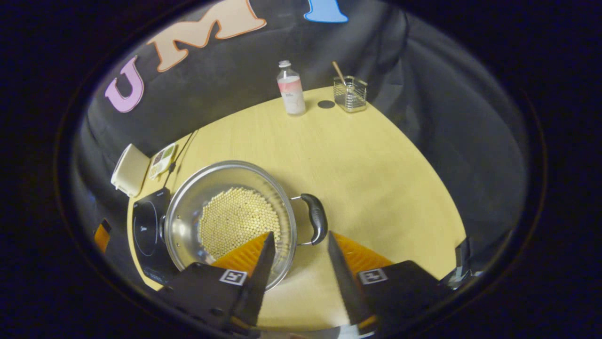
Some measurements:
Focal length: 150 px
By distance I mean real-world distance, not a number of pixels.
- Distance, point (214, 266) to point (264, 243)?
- approximately 56 mm
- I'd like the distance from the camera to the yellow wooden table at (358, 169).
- approximately 292 mm
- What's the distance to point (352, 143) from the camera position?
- approximately 333 mm
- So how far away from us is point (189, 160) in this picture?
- approximately 397 mm
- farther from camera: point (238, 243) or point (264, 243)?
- point (238, 243)
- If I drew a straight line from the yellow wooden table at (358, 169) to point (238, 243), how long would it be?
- approximately 287 mm
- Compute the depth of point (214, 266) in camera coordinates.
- approximately 65 mm
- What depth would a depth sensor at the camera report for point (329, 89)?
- approximately 509 mm
